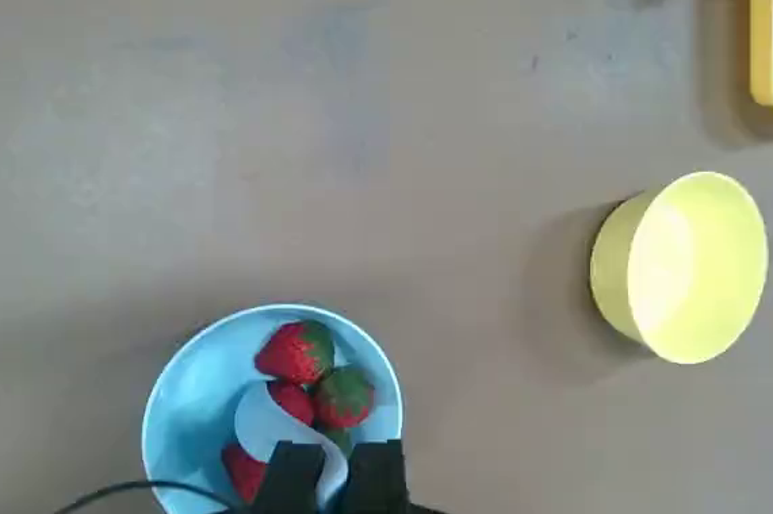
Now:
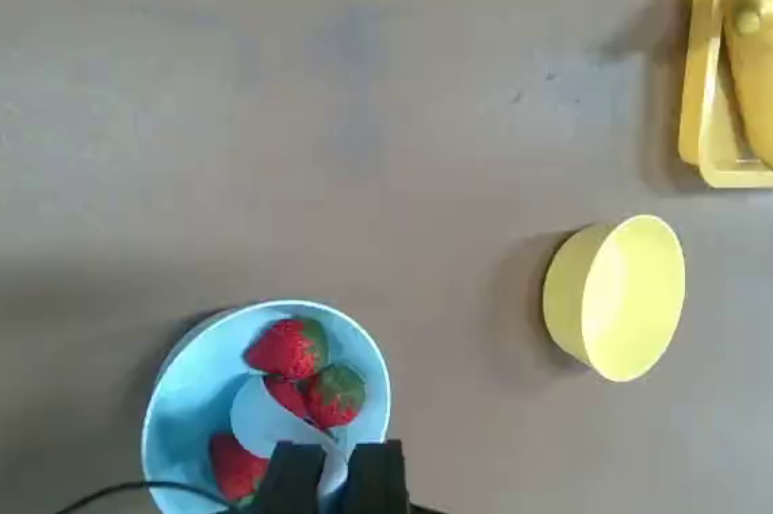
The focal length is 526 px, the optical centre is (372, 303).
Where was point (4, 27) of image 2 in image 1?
[2, 80]
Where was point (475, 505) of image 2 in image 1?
[534, 507]
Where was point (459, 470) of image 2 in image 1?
[510, 469]
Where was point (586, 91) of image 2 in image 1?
[620, 45]
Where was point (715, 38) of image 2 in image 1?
out of view
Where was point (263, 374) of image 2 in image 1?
[270, 379]
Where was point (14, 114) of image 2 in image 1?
[18, 157]
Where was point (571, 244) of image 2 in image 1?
[617, 216]
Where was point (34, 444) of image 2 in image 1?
[68, 456]
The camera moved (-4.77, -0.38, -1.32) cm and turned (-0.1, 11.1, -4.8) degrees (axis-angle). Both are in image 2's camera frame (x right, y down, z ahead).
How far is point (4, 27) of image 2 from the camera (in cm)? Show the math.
Same point in image 1: (2, 80)
Lens distortion: small
Without the rotation = (2, 80) rotated by (0.1, -11.1, 4.8) degrees = (-152, -1)
Disparity in x = -152 - 4 = -156 px
Pixels from centre = -152 - 372 = -524 px
Depth = (focal length * move right - pixels from centre * move ahead) / disparity = (526 * (-4.77) - (-524) * (-1.32)) / (-156) = (-2509.02 - 691.68) / (-156) = -3200.7 / (-156) = 20.5 cm
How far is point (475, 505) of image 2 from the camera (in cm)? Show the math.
Same point in image 1: (534, 507)
Lens distortion: small
Without the rotation = (534, 507) rotated by (0.1, -11.1, 4.8) degrees = (411, 507)
Disparity in x = 411 - 475 = -64 px
Pixels from centre = 411 - 372 = 39 px
Depth = (focal length * move right - pixels from centre * move ahead) / disparity = (526 * (-4.77) - 39 * (-1.32)) / (-64) = (-2509.02 - (-51.48)) / (-64) = -2457.54 / (-64) = 38.4 cm
